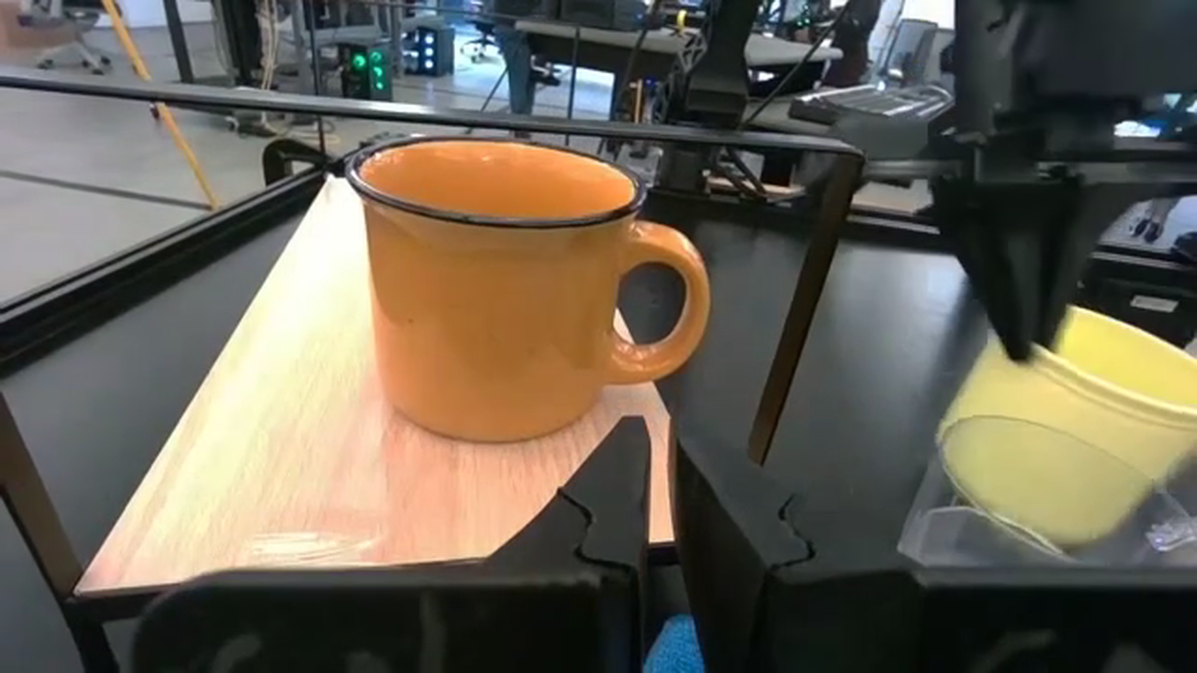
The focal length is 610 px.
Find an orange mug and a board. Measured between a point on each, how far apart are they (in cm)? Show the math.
Orange mug: at (500, 281), depth: about 19.7 cm
Board: at (245, 466), depth: about 21.2 cm
Gap across the image: about 11.2 cm
Depth gap = 21.2 - 19.7 = 1.5 cm
Distance = sqrt(gap across the image^2 + depth gap^2) = sqrt(11.2^2 + 1.5^2) = 11.3 cm
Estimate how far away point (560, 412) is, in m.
0.24
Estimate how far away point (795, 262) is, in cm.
55.6
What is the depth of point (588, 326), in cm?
22.7
